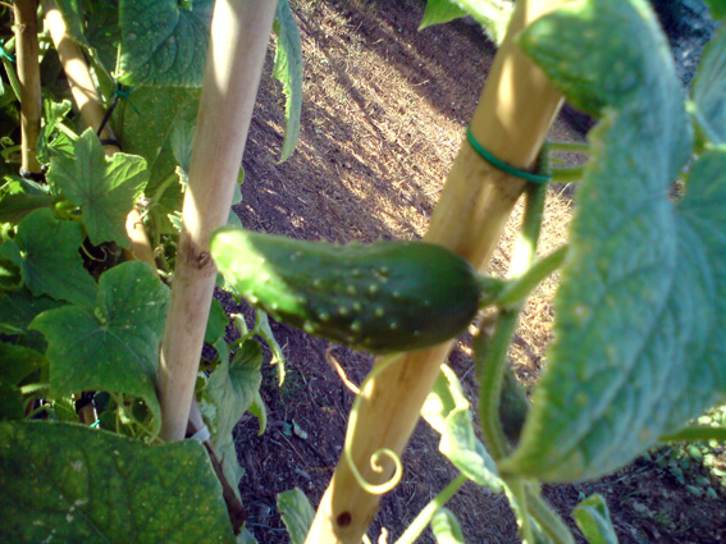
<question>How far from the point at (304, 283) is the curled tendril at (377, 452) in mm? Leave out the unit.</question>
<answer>90</answer>
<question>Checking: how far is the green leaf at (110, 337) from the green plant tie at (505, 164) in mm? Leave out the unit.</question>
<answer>260</answer>
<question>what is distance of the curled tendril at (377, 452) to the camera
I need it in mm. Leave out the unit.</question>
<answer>338</answer>
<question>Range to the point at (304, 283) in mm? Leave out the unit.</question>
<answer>288</answer>
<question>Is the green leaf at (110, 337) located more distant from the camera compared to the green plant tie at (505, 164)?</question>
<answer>yes</answer>
